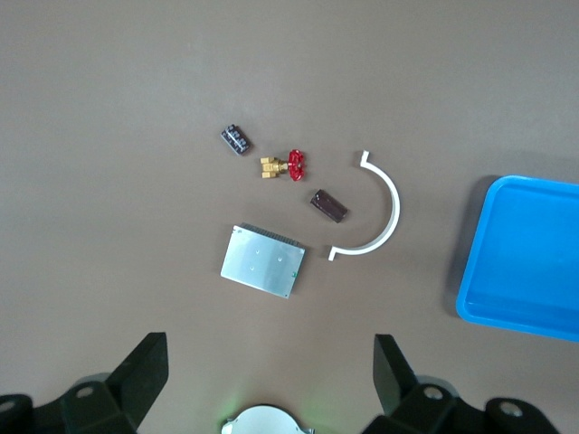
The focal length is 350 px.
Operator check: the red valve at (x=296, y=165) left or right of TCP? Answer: right
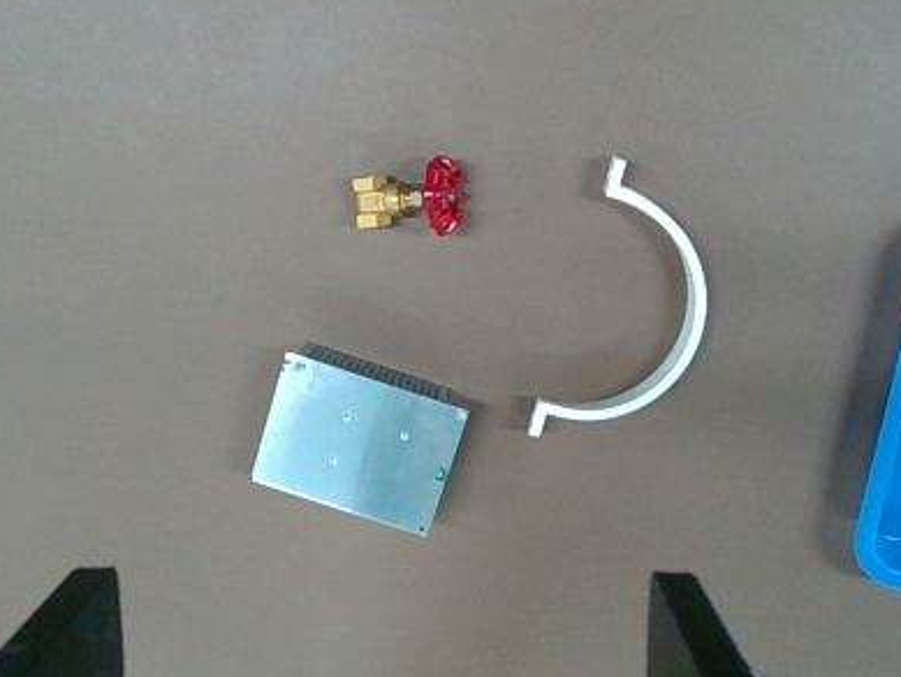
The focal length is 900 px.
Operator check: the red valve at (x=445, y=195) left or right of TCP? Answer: right
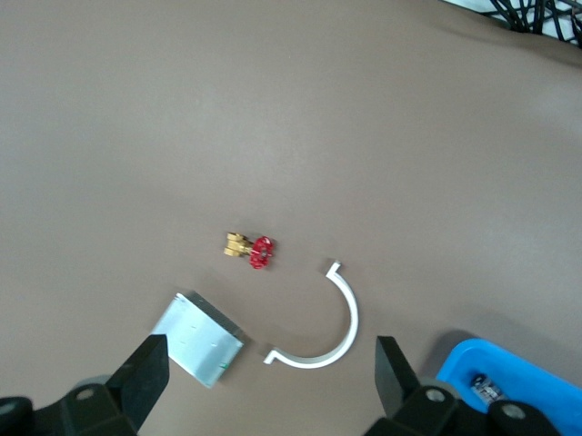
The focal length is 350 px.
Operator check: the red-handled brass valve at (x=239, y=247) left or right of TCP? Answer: left
